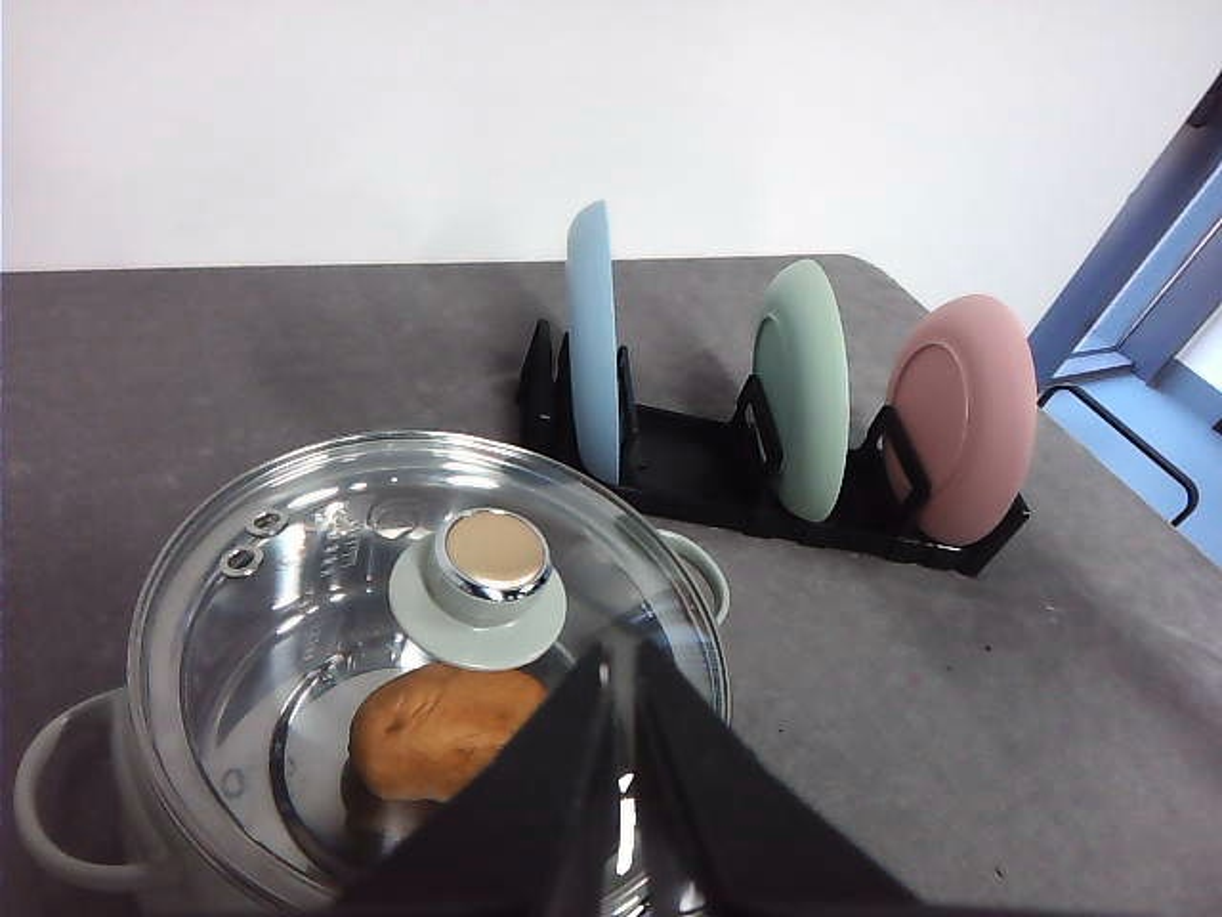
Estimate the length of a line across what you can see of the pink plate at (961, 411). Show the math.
Physical size ≈ 19.2 cm
Opposite edges: (960, 298), (960, 545)
Apparent size = 545 - 298 = 247 px
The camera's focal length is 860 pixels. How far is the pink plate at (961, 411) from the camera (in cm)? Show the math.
Depth = focal length × physical size / apparent size = 860 × 19.2 / 247 = 66.9 cm
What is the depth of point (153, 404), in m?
0.588
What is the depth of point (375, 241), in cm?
78.7
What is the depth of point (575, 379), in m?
0.554
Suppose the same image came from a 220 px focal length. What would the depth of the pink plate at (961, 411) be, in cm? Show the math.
Depth = focal length × physical size / apparent size = 220 × 19.2 / 247 = 17.1 cm
